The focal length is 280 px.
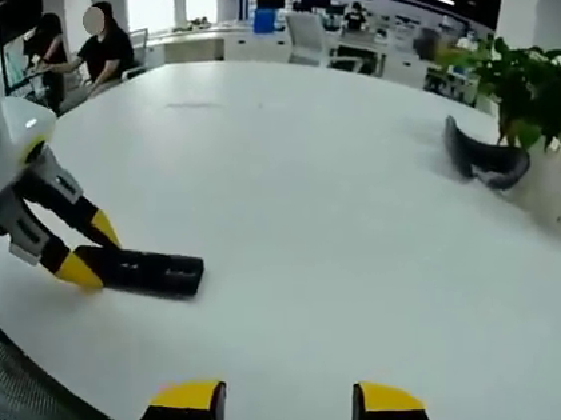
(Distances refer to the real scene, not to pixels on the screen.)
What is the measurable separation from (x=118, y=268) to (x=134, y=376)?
10.1cm

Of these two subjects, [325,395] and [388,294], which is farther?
[388,294]

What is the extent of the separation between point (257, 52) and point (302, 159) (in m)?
2.440

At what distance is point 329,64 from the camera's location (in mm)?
1870

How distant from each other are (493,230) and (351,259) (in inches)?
9.20

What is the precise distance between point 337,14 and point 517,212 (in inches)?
198.98

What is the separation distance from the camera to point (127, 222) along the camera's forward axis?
0.959 feet

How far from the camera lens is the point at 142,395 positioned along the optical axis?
151 mm

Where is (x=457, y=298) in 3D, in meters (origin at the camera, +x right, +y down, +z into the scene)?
(0.173, 0.080, 0.226)

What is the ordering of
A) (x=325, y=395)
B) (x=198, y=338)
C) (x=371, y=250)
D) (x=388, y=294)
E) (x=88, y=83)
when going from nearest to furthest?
(x=325, y=395), (x=198, y=338), (x=388, y=294), (x=371, y=250), (x=88, y=83)

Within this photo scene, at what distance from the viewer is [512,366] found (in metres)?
0.164

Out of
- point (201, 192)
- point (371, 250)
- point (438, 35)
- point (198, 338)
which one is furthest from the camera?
point (438, 35)

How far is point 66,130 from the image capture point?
55.7cm

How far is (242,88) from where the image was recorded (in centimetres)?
70.0

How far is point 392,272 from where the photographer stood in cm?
24.9

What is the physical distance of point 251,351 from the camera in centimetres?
18.7

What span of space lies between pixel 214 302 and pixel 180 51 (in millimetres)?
3229

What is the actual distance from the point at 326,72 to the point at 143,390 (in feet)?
3.371

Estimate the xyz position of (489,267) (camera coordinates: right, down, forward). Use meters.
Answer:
(0.243, 0.058, 0.258)

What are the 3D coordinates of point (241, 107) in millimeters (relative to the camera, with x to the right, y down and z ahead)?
(-84, -223, 575)

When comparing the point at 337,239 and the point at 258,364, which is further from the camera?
the point at 337,239

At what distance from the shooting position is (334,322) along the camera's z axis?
0.209 metres

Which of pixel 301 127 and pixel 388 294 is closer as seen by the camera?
pixel 388 294
